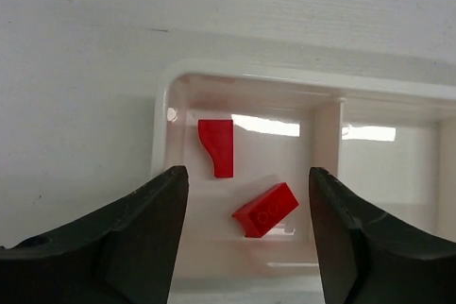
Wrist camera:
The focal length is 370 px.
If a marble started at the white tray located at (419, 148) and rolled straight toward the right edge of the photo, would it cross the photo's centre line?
No
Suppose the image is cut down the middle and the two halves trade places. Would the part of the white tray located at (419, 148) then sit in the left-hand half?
Yes
